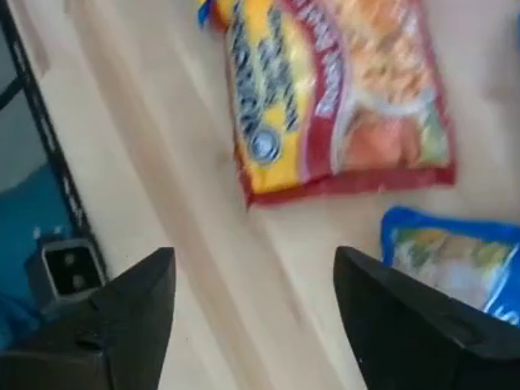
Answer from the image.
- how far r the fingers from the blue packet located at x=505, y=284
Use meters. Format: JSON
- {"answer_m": 0.125}
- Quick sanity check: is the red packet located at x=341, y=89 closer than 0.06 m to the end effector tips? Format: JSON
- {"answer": false}
